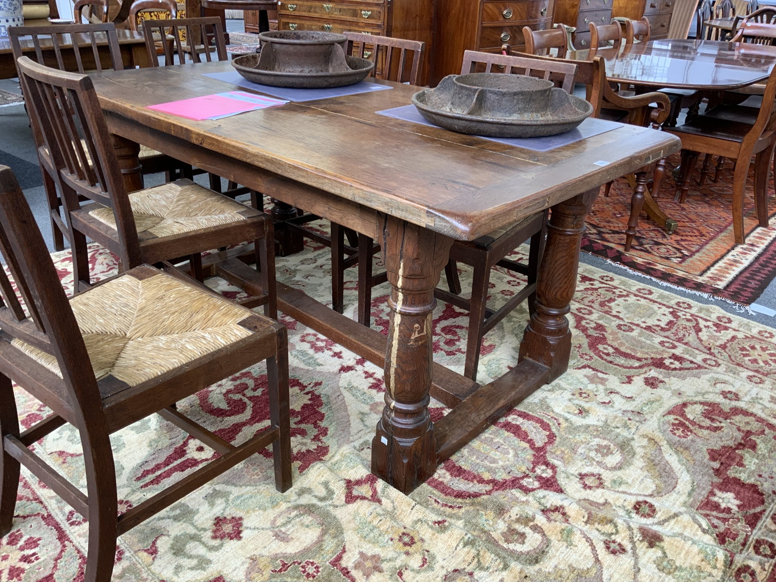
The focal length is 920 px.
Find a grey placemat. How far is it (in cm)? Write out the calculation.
Location: (519, 142)
Edge pixels: (375, 112), (621, 125)
Apparent size = sqrt((621 - 375)^2 + (125 - 112)^2) = 246 px
True size ≈ 75.3 cm
Depth = focal length * true size / apparent size = 920 * 75.3 / 246 = 281.6 cm
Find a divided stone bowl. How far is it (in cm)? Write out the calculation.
Location: (500, 105)
Edge pixels: (412, 99), (592, 112)
Apparent size = sqrt((592 - 412)^2 + (112 - 99)^2) = 180 px
True size ≈ 52.4 cm
Depth = focal length * true size / apparent size = 920 * 52.4 / 180 = 267.8 cm
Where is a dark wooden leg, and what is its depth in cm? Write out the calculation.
Location: (409, 355)
Edge pixels: (404, 492), (411, 224)
Apparent size = sqrt((411 - 404)^2 + (492 - 224)^2) = 268 px
True size ≈ 74.7 cm
Depth = focal length * true size / apparent size = 920 * 74.7 / 268 = 256.4 cm
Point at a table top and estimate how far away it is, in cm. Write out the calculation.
Location: (386, 150)
Edge pixels: (101, 104), (674, 150)
Apparent size = sqrt((674 - 101)^2 + (150 - 104)^2) = 575 px
True size ≈ 159.3 cm
Depth = focal length * true size / apparent size = 920 * 159.3 / 575 = 254.9 cm
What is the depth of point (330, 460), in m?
2.80
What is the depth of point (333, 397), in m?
3.09
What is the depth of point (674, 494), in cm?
271.6
